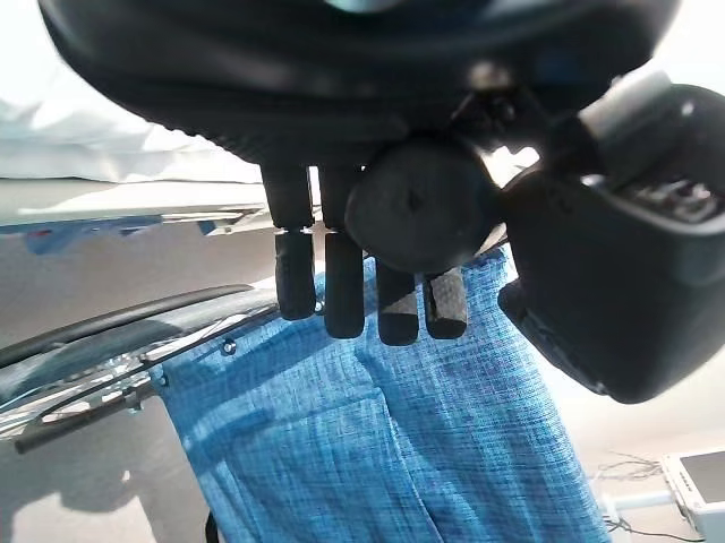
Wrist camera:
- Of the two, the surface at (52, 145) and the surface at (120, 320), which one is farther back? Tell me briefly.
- It's the surface at (120, 320).
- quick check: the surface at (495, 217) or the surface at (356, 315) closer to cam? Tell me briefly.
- Pretty sure it's the surface at (495, 217).
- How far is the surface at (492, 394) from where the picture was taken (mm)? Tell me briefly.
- Around 259 millimetres.
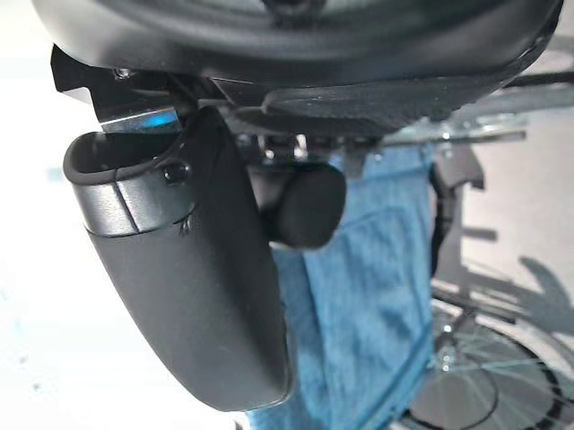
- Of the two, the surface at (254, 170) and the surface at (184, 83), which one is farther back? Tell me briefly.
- It's the surface at (254, 170).
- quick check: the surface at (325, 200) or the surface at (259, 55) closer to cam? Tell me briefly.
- Pretty sure it's the surface at (259, 55).
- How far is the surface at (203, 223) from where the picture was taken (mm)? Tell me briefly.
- Around 63 millimetres.
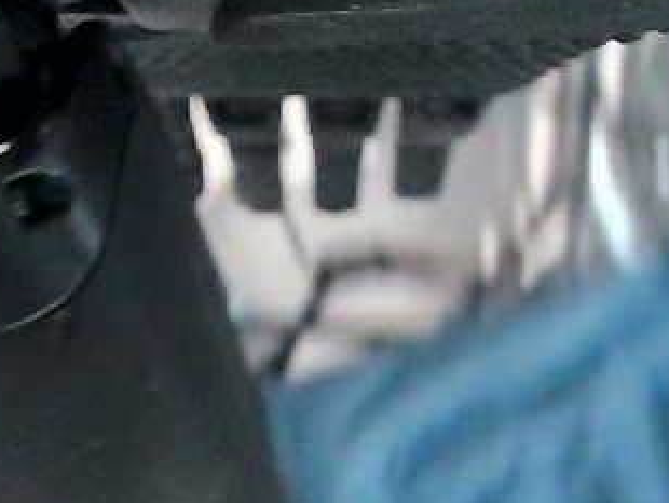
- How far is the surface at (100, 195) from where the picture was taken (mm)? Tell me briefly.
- Around 62 millimetres.
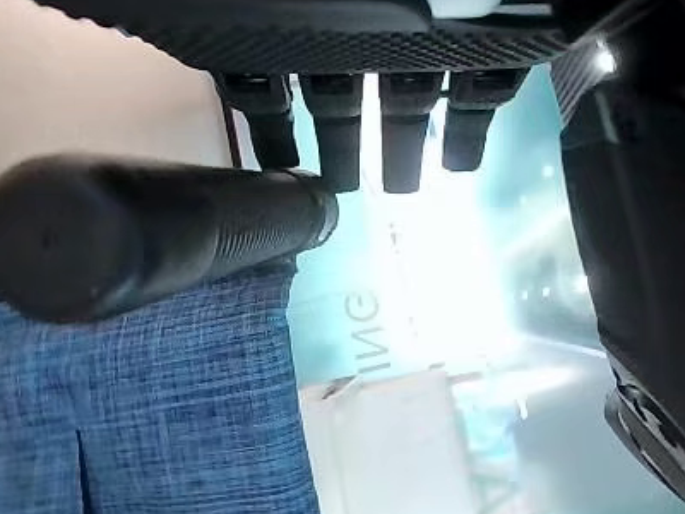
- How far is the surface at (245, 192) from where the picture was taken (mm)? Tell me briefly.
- Around 84 millimetres.
